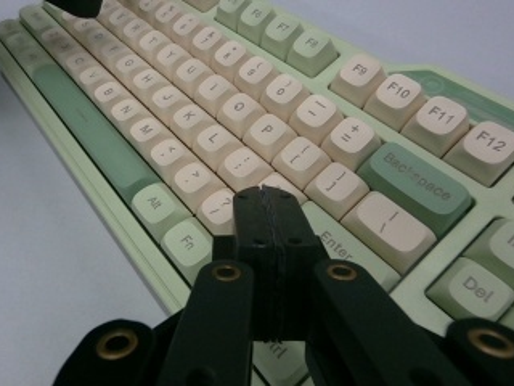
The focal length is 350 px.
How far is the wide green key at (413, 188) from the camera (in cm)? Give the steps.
Real size ≈ 1.7 cm
Edges: (402, 204), (430, 165)
Size in the image = √((430 − 402)² + (204 − 165)²) = 48 px
Depth = focal length × real size / size in the image = 350 × 1.7 / 48 = 12.4 cm
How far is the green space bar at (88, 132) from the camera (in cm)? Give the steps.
Real size ≈ 1.6 cm
Edges: (78, 141), (104, 119)
Size in the image = √((104 − 78)² + (141 − 119)²) = 34 px
Depth = focal length × real size / size in the image = 350 × 1.6 / 34 = 16.5 cm
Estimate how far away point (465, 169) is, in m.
0.126
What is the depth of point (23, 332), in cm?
15.2
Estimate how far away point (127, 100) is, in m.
0.176
